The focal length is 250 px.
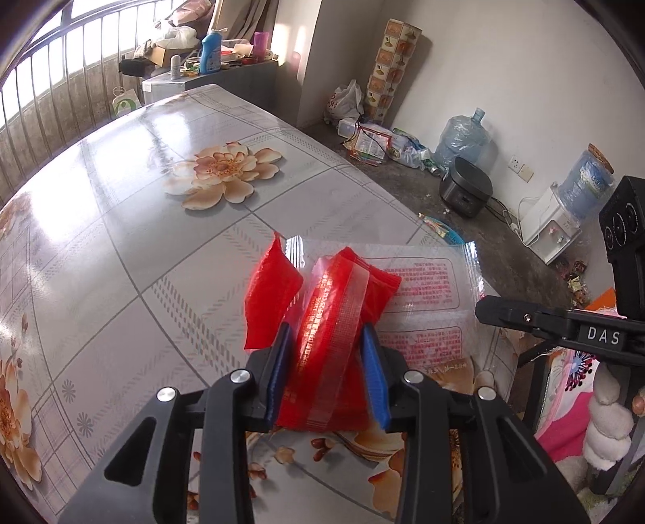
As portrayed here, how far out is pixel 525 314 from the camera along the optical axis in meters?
0.112

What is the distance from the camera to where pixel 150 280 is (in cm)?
13.3

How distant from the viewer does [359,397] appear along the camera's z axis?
10.4 cm

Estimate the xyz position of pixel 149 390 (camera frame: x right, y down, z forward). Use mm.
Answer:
(-94, 64, 99)

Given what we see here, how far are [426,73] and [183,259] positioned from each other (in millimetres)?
1730

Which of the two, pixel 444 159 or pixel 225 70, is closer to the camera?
pixel 225 70

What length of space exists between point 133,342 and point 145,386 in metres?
0.028

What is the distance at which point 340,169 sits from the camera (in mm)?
236

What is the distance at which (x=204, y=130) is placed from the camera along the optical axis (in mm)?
240

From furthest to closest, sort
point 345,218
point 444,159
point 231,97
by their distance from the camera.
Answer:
point 444,159, point 231,97, point 345,218

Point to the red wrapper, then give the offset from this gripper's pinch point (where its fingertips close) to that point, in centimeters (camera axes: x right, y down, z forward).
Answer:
[335, 323], offset (0.6, -1.3, -2.7)

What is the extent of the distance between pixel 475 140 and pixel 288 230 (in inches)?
55.46

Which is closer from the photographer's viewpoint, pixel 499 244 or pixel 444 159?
pixel 499 244

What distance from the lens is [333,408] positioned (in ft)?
0.331

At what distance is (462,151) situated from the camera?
111.7 cm

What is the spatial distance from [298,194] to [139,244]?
0.134 m

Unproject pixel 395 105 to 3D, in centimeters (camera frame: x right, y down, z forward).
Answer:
(50.0, -114.8, 137.8)

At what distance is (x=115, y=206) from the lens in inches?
6.19
